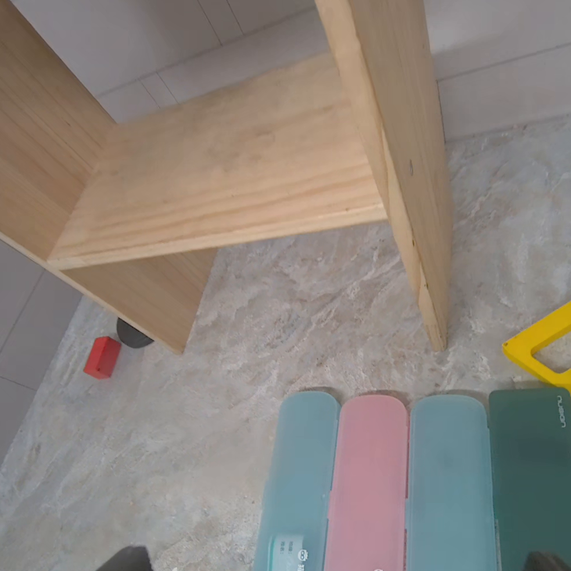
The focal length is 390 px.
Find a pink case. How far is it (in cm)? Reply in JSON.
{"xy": [364, 568], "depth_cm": 37.9}
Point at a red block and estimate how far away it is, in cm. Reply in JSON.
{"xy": [104, 350], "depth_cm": 63.0}
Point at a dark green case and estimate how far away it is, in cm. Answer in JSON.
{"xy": [542, 513], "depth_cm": 32.7}
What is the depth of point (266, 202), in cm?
31.3
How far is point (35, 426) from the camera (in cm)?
65.8
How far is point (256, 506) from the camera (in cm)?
45.1
